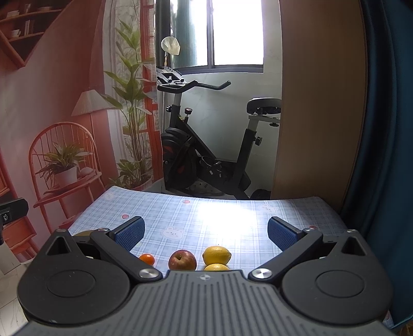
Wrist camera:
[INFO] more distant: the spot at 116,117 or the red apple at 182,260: The spot at 116,117
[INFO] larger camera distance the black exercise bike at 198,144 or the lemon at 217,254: The black exercise bike
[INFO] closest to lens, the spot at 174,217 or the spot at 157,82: The spot at 174,217
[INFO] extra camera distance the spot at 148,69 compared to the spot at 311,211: 0.49 meters
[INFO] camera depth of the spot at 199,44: 1.44 meters
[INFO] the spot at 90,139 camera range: 0.91 meters
